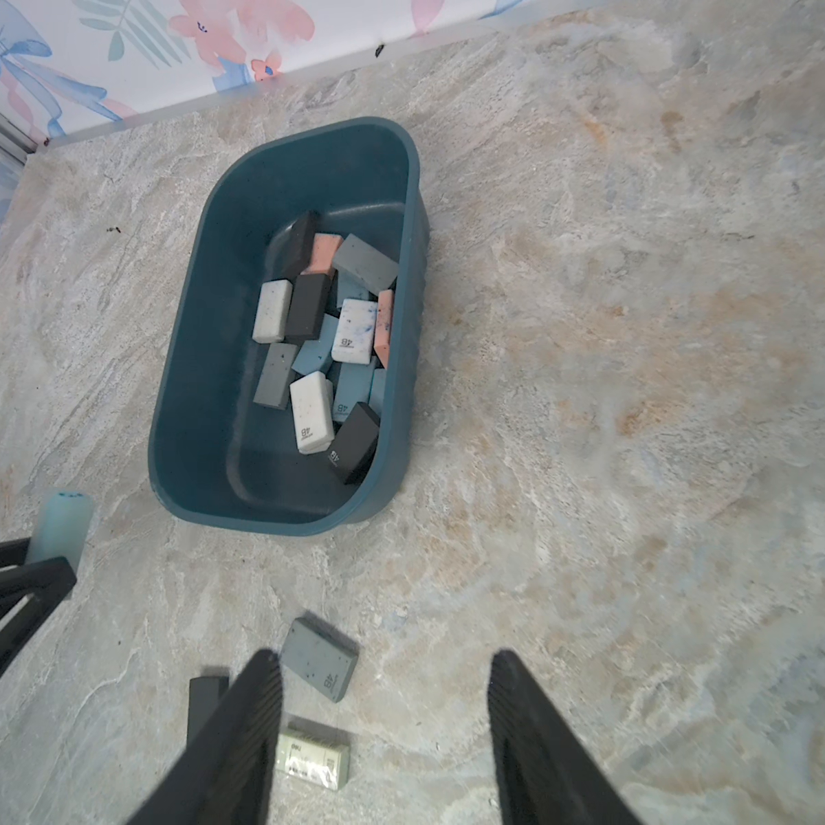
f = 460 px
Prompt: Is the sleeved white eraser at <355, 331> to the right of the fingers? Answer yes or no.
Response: No

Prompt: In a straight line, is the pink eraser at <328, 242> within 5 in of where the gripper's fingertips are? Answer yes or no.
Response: No

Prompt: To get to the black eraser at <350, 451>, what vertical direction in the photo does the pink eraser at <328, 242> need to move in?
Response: down

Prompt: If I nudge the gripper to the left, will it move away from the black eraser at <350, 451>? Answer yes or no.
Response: No

